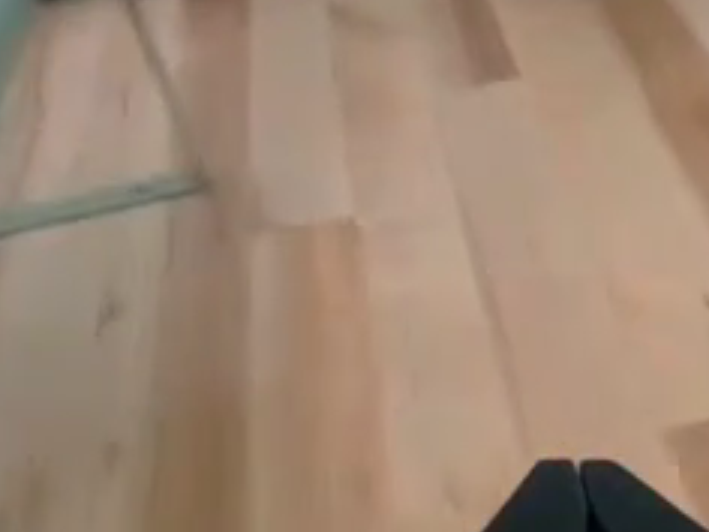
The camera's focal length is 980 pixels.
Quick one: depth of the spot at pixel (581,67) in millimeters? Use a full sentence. From the lens, the spot at pixel (581,67) is about 473 mm away.
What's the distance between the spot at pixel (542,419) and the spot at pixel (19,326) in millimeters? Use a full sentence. The straight-line distance between the spot at pixel (542,419) and the spot at pixel (19,326) is 223 mm.
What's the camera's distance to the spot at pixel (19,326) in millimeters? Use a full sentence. The spot at pixel (19,326) is at a depth of 417 mm.
